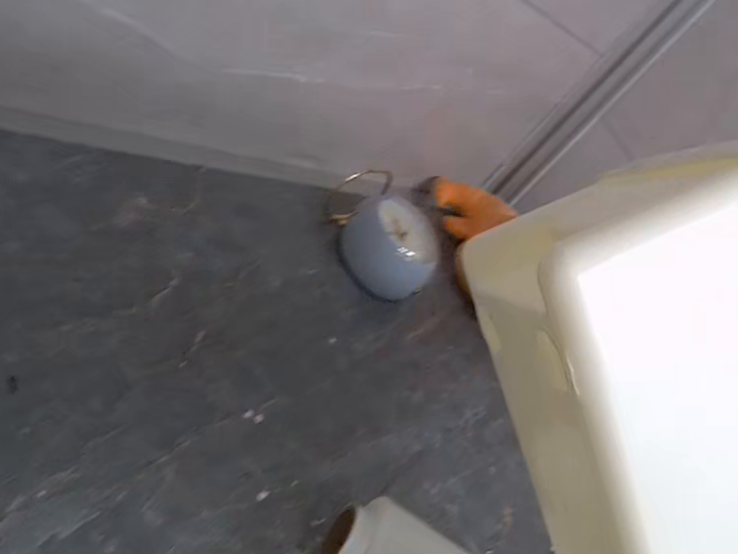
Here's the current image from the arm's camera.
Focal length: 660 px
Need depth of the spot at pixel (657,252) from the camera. Around 5.6 in.
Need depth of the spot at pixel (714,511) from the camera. Around 5.9 in.
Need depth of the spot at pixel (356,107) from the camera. Around 25.8 in.
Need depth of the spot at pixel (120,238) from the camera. Around 18.7 in.
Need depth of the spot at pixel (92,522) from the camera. Around 13.5 in.
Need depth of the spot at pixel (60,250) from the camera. Around 17.3 in.
